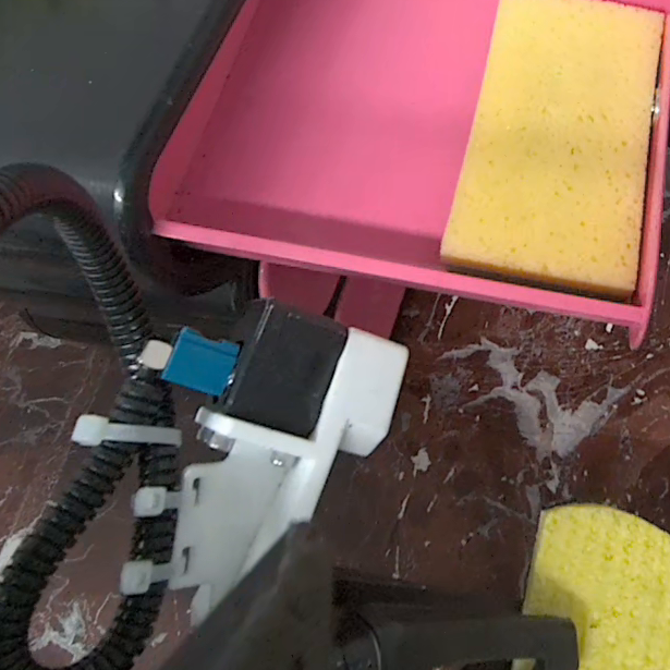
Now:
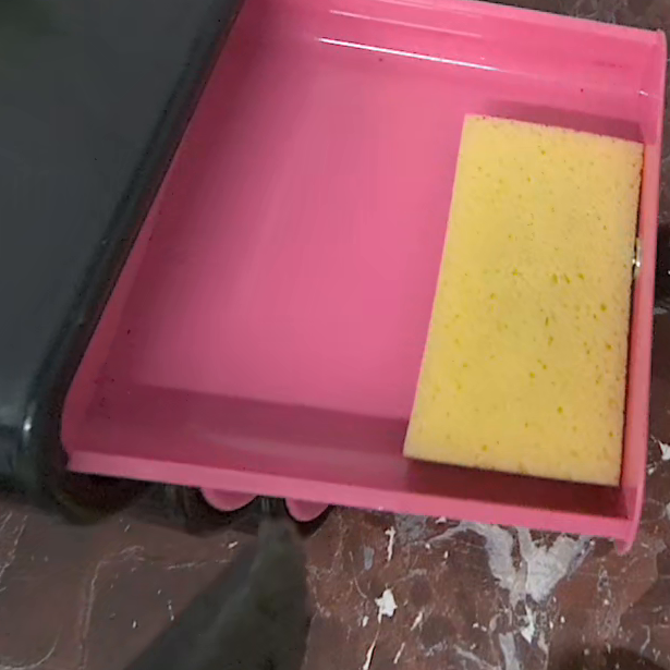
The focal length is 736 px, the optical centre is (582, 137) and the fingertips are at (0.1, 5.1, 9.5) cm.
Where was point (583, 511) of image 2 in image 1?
[601, 302]
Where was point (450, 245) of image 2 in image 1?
[486, 89]
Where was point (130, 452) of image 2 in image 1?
[207, 226]
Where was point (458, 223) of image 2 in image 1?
[493, 72]
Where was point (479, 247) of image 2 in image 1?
[512, 89]
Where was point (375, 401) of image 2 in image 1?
[416, 220]
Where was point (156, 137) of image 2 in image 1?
out of view
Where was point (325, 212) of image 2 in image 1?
[376, 69]
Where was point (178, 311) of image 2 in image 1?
[247, 143]
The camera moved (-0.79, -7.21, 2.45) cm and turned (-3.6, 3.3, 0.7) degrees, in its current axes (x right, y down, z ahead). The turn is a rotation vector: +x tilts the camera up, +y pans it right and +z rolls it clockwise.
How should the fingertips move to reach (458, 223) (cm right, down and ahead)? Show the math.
Match in image 1: (493, 72)
Lens distortion: small
Without the rotation = (493, 72) rotated by (3.6, -3.3, -0.7) degrees = (448, 26)
Disparity in y = 26 - 223 = -197 px
Pixels from centre = 26 - 137 = -111 px
Depth = (focal length * move down - pixels from centre * move ahead) / disparity = (736 * (-7.21) - (-111) * 2.45) / (-197) = (-5306.56 - (-271.95)) / (-197) = -5034.61 / (-197) = 25.6 cm
Right of the camera ≈ -4.3 cm
Down from the camera ≈ 2.8 cm
From the fingertips = (right, down, depth) - fingertips = (-4.3, 2.8, 25.6) - (0.1, 5.1, 9.5) = (-4.4, -2.3, 16.1) cm
Between the fingers? no
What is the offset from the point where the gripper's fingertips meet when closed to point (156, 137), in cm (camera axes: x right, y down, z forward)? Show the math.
Match in image 1: out of view, so can't triangulate
Estimated depth ≈ 23.3 cm
Right of the camera = (x - centre x) * depth / focal length = (156 - 582) * 23.3 / 736 = -13.5 cm
Down from the camera = (y - centre y) * depth / focal length = (137 - 137) * 23.3 / 736 = 0.0 cm
From the fingertips = (right, down, depth) - fingertips = (-13.5, 0.0, 23.3) - (0.1, 5.1, 9.5) = (-13.6, -5.1, 13.8) cm
Between the fingers? no
